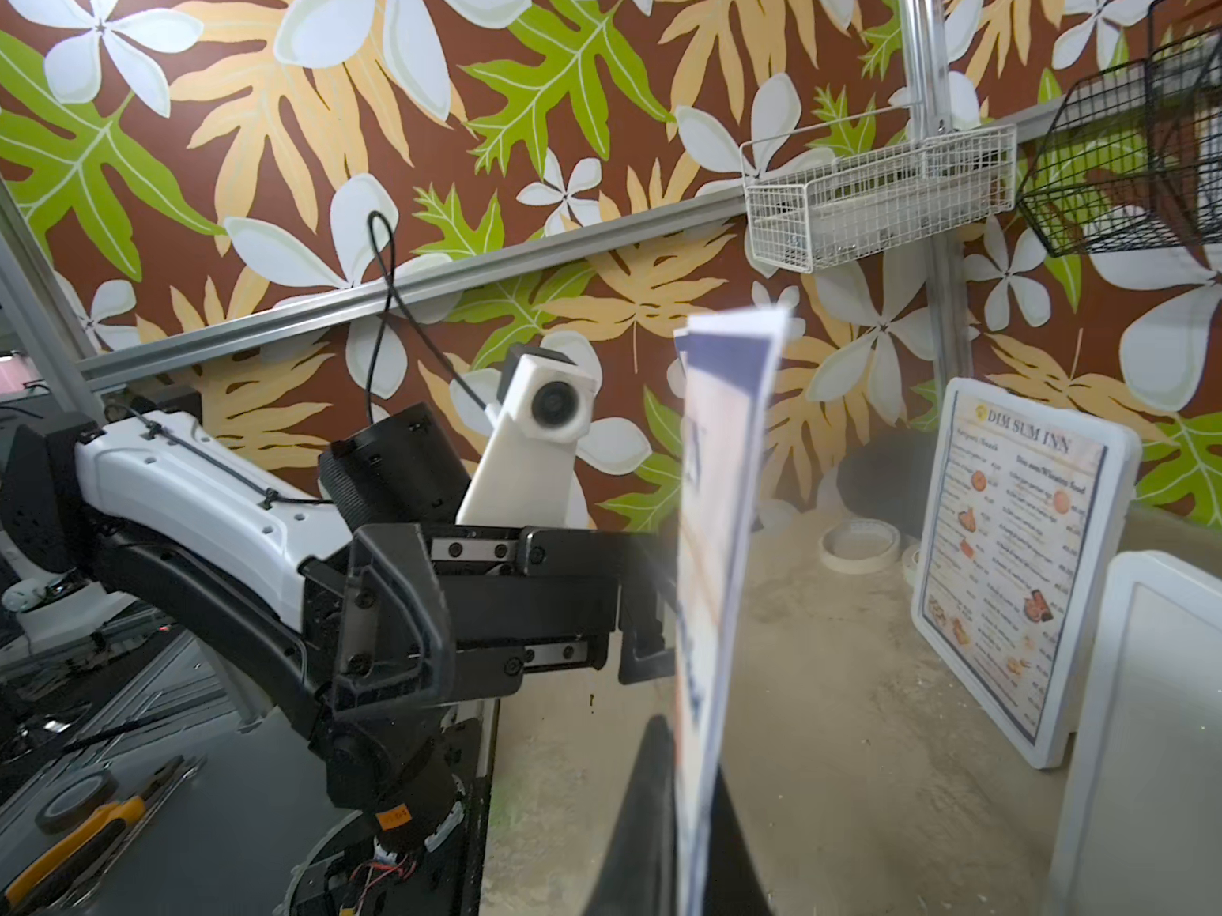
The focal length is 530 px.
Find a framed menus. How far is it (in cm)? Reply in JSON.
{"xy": [1035, 469], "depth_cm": 35.7}
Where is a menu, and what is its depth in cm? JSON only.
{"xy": [1008, 522], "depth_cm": 38.0}
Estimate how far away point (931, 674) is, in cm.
44.9
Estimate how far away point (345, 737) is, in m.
0.362
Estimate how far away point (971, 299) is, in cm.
76.7
